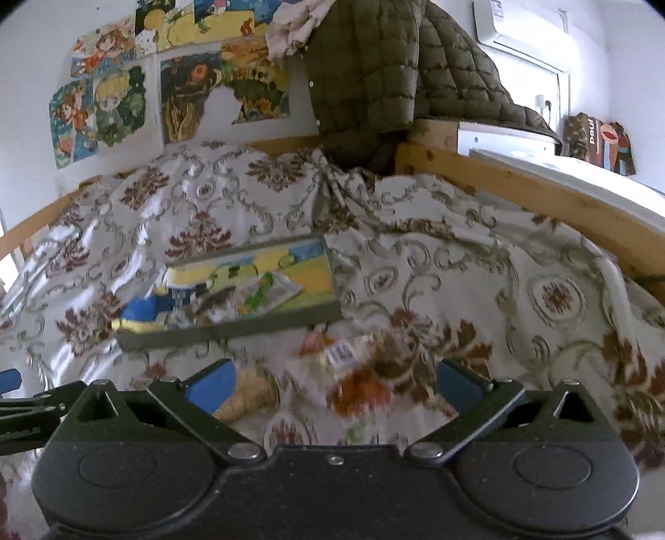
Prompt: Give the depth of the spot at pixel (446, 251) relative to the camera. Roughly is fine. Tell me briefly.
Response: The z-distance from the camera to the spot at pixel (446, 251) is 46 centimetres.

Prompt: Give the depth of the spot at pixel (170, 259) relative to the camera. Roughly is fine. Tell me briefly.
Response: The z-distance from the camera to the spot at pixel (170, 259) is 63 centimetres.

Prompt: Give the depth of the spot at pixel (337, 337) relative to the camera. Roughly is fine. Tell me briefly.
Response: The z-distance from the camera to the spot at pixel (337, 337) is 41 centimetres.

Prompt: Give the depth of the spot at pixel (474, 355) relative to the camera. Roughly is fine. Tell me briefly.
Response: The z-distance from the camera to the spot at pixel (474, 355) is 34 centimetres.

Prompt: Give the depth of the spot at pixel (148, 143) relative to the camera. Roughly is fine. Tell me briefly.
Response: The z-distance from the camera to the spot at pixel (148, 143) is 100 centimetres.

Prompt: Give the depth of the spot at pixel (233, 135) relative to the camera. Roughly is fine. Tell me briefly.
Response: The z-distance from the camera to the spot at pixel (233, 135) is 111 centimetres.

